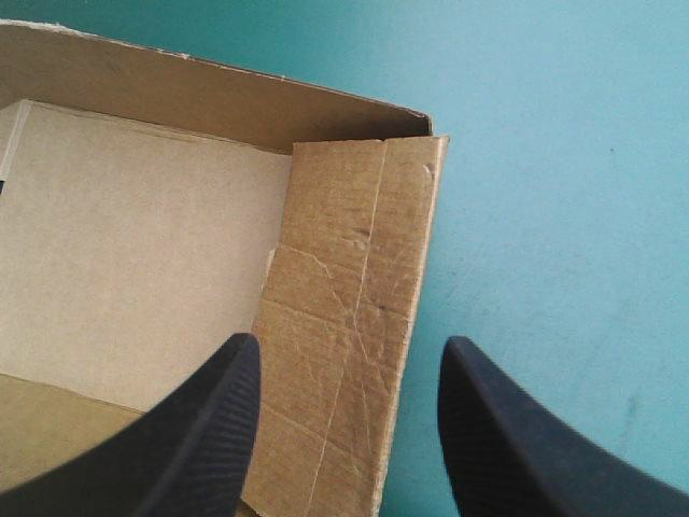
Give me the depth of the spot at pixel (225, 50). Use m. Leave out the unit. 0.352
I'd like to know which is nearer the camera: the spot at pixel (613, 193) or the spot at pixel (463, 470). spot at pixel (463, 470)
hey which is further back, the spot at pixel (448, 223) or the spot at pixel (227, 486) spot at pixel (448, 223)
